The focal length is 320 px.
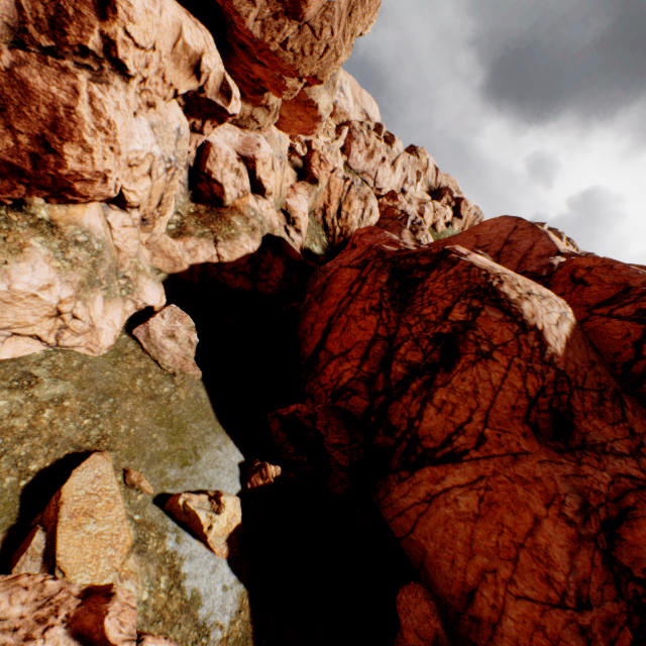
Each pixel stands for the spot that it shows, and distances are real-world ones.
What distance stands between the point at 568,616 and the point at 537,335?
9.89m

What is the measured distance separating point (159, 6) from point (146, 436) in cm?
1364

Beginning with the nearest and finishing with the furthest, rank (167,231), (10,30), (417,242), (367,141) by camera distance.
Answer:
(10,30) < (167,231) < (417,242) < (367,141)

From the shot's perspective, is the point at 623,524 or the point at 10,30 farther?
the point at 623,524

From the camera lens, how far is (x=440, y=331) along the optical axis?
49.8ft

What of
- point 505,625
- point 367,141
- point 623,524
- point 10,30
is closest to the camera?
point 10,30

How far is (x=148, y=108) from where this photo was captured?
12.6 m

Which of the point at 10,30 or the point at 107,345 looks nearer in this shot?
the point at 10,30

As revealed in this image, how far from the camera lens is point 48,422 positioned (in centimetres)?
971

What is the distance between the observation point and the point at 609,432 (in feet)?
43.8

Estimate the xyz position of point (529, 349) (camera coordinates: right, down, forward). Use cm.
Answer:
(900, 117, 1408)

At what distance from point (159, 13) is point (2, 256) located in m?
8.72

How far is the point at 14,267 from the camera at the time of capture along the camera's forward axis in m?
9.78

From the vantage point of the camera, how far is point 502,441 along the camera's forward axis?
1385cm

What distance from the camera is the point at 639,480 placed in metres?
12.4

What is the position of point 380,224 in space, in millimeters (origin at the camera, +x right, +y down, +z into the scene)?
(7885, -13606, 44656)

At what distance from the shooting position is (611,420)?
44.4 ft

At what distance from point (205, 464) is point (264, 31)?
1891cm

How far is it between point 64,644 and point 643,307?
87.5 feet

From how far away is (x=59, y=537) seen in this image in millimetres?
7570

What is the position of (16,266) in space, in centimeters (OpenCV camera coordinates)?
(-931, -170, 981)

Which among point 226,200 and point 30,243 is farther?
point 226,200

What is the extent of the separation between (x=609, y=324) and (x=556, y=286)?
541 centimetres
